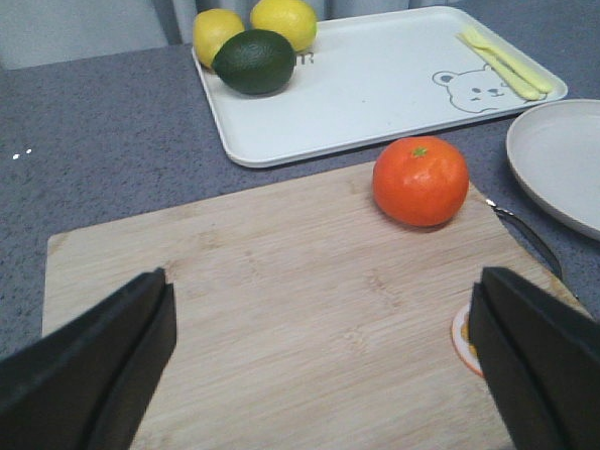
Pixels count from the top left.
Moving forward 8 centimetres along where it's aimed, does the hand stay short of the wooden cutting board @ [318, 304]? yes
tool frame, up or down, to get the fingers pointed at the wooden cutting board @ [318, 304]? down
